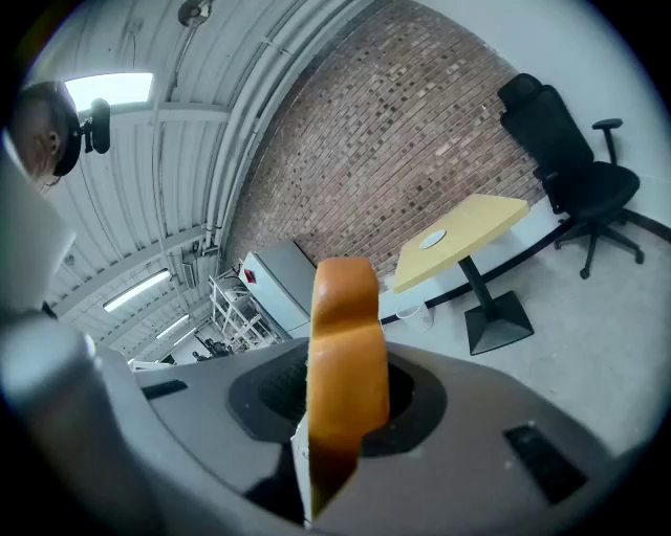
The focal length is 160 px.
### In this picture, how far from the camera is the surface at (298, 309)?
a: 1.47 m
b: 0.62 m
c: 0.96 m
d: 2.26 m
a

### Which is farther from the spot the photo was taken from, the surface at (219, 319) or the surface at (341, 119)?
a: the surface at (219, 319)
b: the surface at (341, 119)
a

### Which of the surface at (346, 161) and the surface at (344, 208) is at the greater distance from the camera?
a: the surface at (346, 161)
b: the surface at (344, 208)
b

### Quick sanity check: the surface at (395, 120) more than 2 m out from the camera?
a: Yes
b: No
b

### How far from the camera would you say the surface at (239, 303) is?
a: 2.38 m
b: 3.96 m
a

